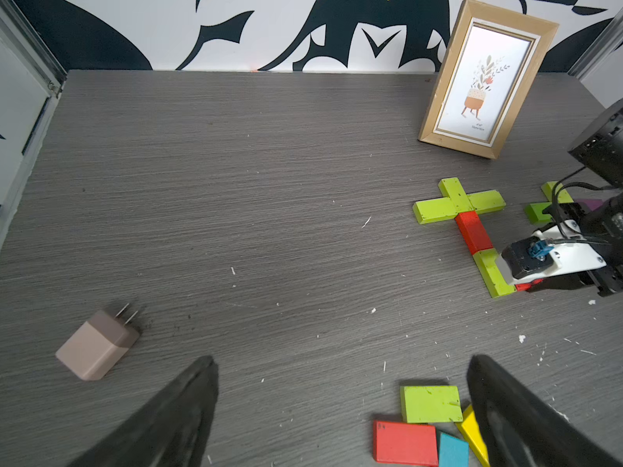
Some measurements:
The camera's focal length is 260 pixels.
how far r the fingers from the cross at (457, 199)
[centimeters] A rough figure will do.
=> Roughly 36 centimeters.
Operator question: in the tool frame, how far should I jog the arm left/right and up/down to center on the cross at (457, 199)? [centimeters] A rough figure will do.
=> Right 18 centimeters and down 6 centimeters.
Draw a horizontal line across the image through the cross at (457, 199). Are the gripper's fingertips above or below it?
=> Below.
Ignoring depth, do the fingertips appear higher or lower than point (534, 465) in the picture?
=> Higher.
